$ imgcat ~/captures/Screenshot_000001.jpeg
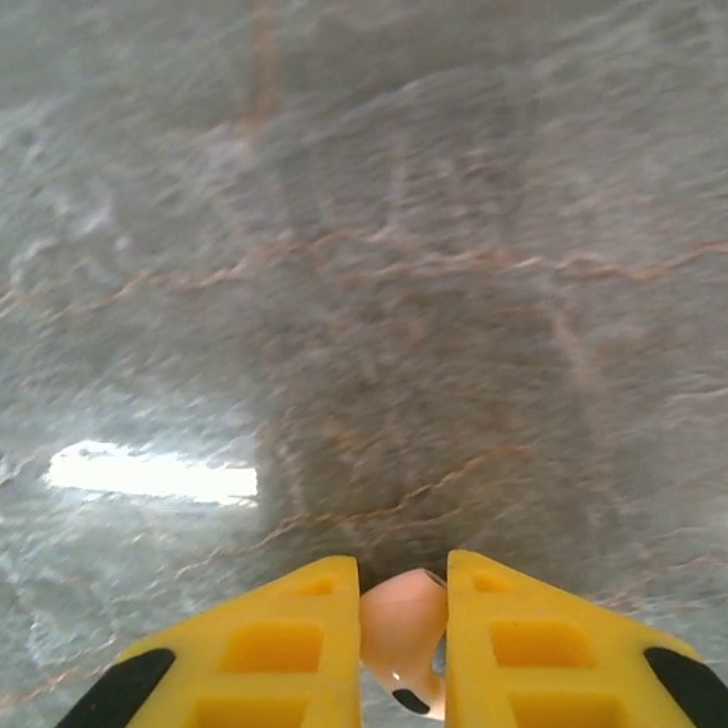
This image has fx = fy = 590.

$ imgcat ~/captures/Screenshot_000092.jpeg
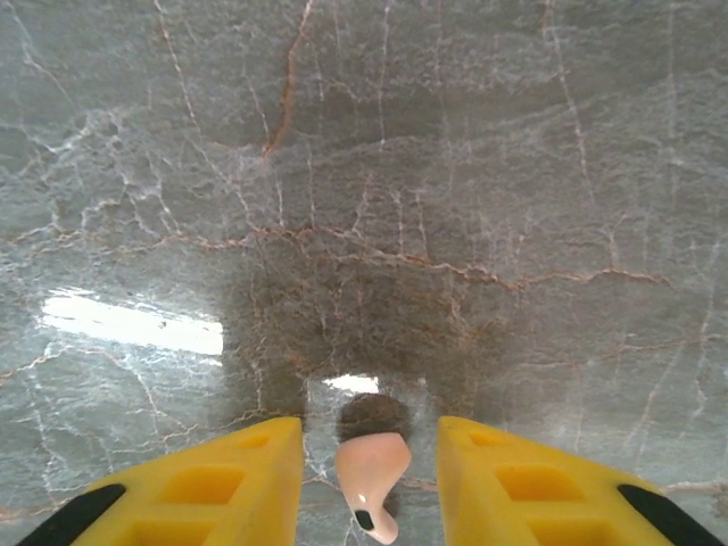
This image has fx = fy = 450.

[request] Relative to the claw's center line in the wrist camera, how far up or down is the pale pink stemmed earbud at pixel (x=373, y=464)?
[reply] down 0.006m
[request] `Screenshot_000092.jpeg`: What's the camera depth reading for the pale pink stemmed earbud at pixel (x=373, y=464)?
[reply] about 0.094m
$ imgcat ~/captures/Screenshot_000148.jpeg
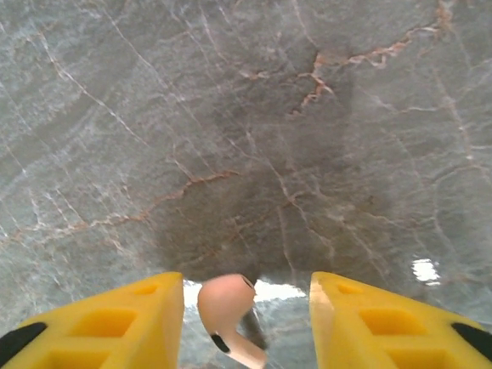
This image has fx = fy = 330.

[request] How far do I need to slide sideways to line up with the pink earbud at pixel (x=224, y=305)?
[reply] left 0.006m
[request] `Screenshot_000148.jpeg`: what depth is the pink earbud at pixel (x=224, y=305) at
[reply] about 0.092m
